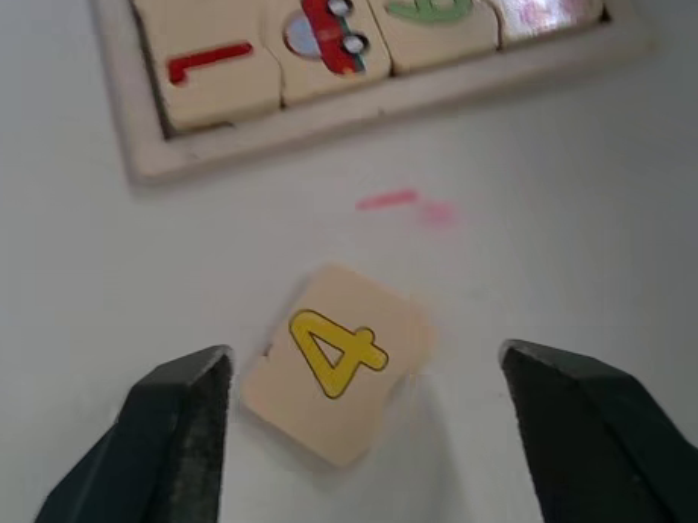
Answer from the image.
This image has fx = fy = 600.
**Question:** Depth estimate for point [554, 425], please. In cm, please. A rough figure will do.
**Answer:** 8

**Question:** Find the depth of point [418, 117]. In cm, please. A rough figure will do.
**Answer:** 15

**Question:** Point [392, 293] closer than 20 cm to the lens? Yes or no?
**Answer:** Yes

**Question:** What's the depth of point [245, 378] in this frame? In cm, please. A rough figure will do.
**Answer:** 12

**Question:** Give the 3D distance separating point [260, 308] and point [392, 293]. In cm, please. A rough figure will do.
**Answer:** 3

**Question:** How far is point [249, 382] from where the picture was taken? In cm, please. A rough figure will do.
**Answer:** 12

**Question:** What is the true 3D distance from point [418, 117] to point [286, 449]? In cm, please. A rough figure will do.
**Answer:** 8

